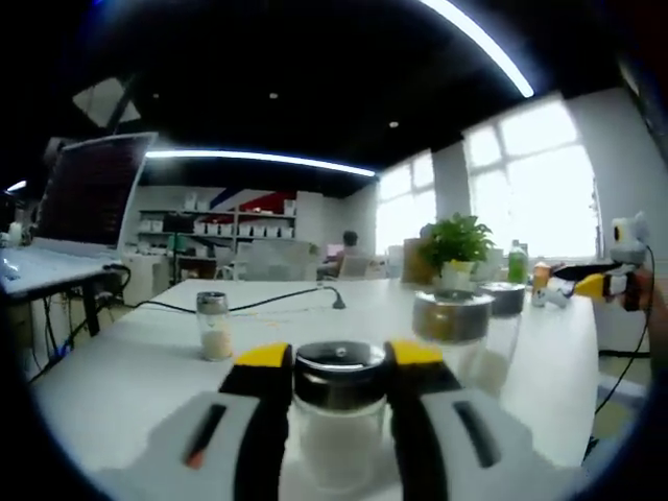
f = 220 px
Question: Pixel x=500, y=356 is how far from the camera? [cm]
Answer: 13 cm

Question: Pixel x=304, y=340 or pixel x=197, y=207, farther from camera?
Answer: Pixel x=197, y=207

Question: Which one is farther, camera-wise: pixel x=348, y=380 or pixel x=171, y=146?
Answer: Pixel x=171, y=146

